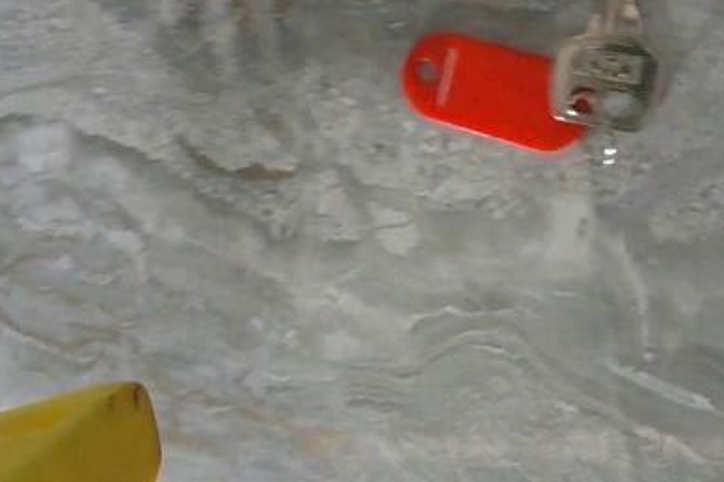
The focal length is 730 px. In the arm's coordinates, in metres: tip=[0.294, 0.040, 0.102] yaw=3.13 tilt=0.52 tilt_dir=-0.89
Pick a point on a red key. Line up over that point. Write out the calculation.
Red key: pixel (466, 82)
Going straight down, the gripper lands at: (599, 267)
Gap right in the picture ≈ -0.032 m
Gap up in the picture ≈ 0.046 m
Picture right, in the arm's axes = (cos(yaw), sin(yaw)) = (cos(3.13), sin(3.13)) = (-1.000, 0.012)
Picture up, in the arm's axes = (-sin(yaw), cos(yaw)) = (-0.012, -1.000)
Move = gap right × picture right + gap up × picture up = -0.032 × (-1.000, 0.012) + 0.046 × (-0.012, -1.000) = (0.031, -0.046) m
Target = tip + move = (0.294, 0.040) + (0.031, -0.046) = (0.325, -0.006) m
Distance to move = √(0.031² + (-0.046)²) = 0.055 m
Lined up before the move (within 0.02 m)? 0.055 ≥ 0.02, so no
